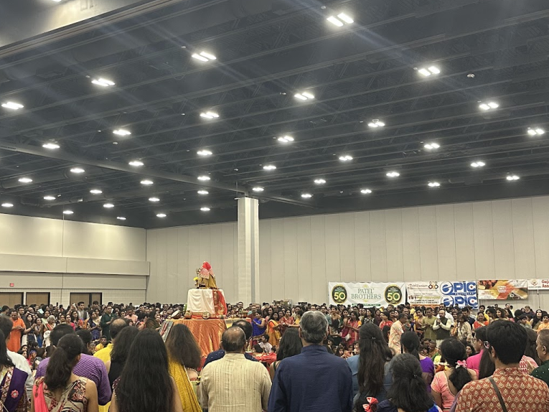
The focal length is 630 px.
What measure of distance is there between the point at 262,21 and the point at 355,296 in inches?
714

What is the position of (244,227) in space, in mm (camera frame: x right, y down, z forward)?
(-1143, 797, 23704)

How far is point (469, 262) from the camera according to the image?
24680mm

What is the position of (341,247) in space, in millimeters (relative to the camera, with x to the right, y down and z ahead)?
(2882, 1810, 27421)

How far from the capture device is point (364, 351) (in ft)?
14.5

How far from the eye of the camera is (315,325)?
12.0 ft

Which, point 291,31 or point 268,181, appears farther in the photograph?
point 268,181

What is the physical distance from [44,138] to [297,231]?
1475 centimetres

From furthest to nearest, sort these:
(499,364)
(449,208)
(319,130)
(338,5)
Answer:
1. (449,208)
2. (319,130)
3. (338,5)
4. (499,364)

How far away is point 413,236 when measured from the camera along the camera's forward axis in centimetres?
2582

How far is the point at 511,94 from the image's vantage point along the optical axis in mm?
13378

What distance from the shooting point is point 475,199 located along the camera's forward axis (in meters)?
24.8

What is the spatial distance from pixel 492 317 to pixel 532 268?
9.47 metres

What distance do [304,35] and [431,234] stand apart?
1658 centimetres

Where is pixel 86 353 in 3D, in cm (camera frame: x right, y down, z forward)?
(-140, 110, 461)

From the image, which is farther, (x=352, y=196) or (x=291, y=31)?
(x=352, y=196)

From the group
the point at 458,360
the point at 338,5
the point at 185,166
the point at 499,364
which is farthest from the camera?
the point at 185,166

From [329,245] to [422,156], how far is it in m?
9.35

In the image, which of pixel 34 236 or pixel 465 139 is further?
pixel 34 236

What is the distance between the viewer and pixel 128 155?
18673 millimetres

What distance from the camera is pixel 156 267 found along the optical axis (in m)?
32.6

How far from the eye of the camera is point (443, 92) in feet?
42.9

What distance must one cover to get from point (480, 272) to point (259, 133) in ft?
40.5
